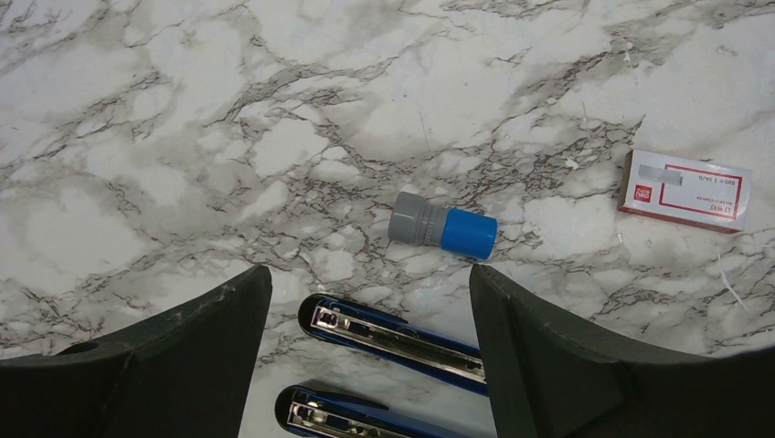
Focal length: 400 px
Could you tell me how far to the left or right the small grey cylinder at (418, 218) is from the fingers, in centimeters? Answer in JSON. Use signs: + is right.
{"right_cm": 2.4}
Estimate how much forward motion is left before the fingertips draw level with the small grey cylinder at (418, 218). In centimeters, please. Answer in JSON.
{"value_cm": 7.6}
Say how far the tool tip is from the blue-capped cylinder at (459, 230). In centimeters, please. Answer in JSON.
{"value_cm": 10.4}
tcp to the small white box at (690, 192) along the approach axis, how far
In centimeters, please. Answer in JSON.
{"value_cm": 8.7}
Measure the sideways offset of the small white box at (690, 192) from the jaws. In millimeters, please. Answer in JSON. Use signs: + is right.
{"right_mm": 192}
